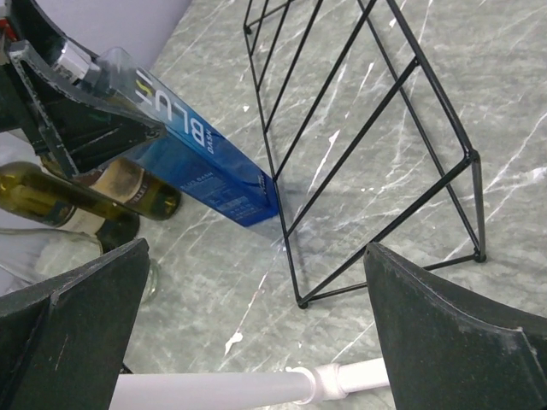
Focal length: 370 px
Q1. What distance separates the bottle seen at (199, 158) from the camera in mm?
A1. 371mm

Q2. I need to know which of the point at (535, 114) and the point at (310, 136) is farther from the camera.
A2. The point at (310, 136)

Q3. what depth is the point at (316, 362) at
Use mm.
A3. 407mm

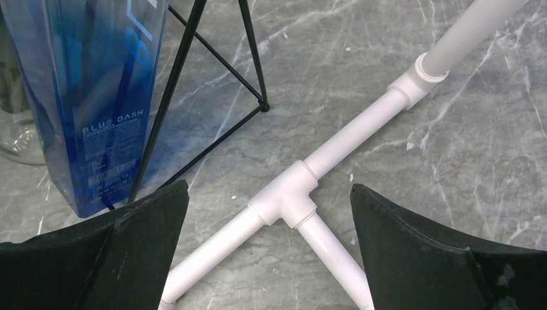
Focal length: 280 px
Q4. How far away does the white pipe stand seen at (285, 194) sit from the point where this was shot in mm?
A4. 270mm

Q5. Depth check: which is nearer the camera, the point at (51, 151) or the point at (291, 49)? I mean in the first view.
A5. The point at (51, 151)

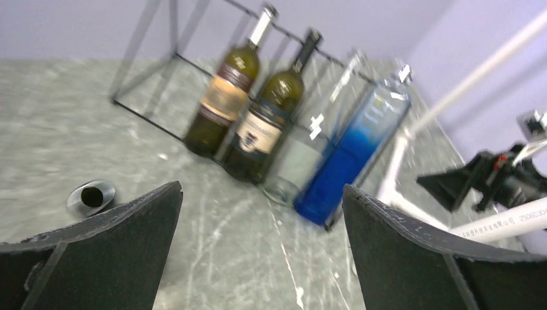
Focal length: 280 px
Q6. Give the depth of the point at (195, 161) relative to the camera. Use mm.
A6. 553mm

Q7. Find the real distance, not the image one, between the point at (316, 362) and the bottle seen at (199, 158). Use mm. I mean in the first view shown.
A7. 254mm

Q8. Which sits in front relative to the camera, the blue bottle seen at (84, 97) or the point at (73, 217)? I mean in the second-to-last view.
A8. The blue bottle seen at (84, 97)

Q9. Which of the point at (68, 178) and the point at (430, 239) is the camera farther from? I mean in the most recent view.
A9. The point at (68, 178)

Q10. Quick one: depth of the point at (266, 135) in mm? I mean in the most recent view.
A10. 489mm

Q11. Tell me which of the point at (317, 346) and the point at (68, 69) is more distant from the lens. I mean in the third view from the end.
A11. The point at (317, 346)

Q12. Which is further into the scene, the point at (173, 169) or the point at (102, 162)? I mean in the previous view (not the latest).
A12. The point at (173, 169)

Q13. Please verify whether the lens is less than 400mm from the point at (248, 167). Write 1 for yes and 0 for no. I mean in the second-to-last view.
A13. 1

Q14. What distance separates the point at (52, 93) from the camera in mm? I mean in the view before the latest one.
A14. 157mm

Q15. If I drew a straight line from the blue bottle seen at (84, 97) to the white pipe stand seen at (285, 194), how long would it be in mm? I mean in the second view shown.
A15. 177mm

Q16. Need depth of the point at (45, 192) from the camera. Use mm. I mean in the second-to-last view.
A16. 312mm

